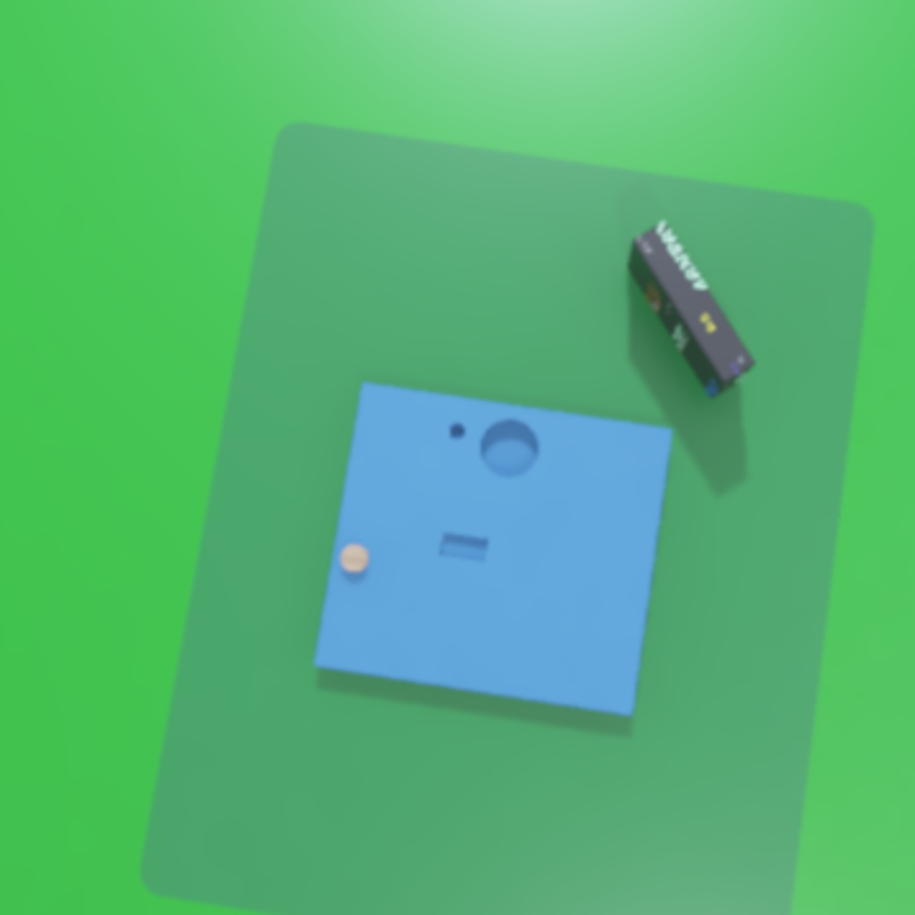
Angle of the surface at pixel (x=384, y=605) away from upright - 90 degrees
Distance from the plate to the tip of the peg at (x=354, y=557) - 0.3in
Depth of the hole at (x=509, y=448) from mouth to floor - 0.4in
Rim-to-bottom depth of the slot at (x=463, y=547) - 0.2in
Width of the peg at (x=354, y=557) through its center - 0.5in
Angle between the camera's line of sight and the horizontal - 83 degrees
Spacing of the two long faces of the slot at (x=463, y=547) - 0.5in
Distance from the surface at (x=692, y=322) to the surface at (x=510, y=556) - 5.9in
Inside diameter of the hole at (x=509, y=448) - 1.2in
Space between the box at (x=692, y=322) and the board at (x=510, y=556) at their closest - 1.1in
